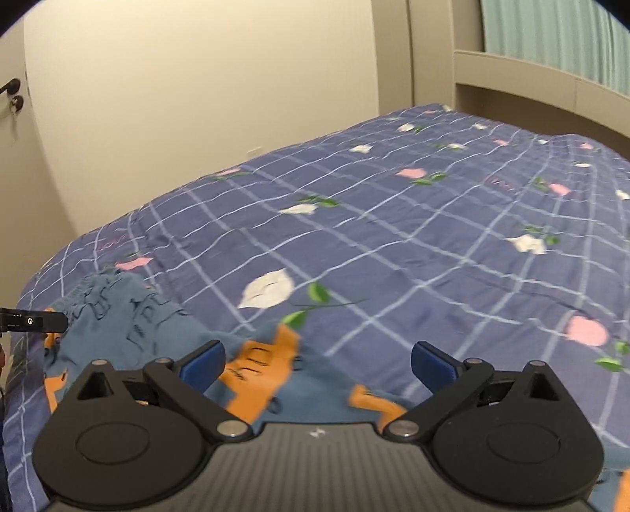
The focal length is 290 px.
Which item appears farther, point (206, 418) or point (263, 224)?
point (263, 224)

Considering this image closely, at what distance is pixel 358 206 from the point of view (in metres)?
0.369

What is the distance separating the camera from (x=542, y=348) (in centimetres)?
16.4

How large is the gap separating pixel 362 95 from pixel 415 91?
344 mm

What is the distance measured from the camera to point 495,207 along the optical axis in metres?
0.350

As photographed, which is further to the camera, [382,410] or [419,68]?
[419,68]

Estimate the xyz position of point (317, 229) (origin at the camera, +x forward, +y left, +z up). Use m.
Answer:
(0.332, 0.001, 0.050)

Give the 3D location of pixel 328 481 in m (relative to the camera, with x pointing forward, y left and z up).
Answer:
(0.041, -0.002, -0.036)

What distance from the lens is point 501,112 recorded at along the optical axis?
1.302m

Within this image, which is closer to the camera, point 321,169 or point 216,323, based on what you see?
point 216,323

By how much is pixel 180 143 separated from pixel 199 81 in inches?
11.93

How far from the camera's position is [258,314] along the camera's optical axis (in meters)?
0.238

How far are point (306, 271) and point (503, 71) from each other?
1.608 meters

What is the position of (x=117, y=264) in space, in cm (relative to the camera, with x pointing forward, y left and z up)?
(31.9, 26.4, 1.0)

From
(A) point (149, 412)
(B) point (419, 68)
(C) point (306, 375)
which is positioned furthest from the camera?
(B) point (419, 68)

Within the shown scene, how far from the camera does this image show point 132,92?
859mm

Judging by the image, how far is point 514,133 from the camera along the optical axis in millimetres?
716

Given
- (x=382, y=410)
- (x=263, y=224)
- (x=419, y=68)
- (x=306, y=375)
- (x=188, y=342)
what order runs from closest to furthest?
(x=382, y=410) → (x=306, y=375) → (x=188, y=342) → (x=263, y=224) → (x=419, y=68)

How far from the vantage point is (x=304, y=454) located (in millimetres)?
48

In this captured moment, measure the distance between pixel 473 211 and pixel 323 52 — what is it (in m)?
1.501

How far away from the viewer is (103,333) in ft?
0.667

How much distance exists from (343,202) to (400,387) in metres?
0.265

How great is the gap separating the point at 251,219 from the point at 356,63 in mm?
1662
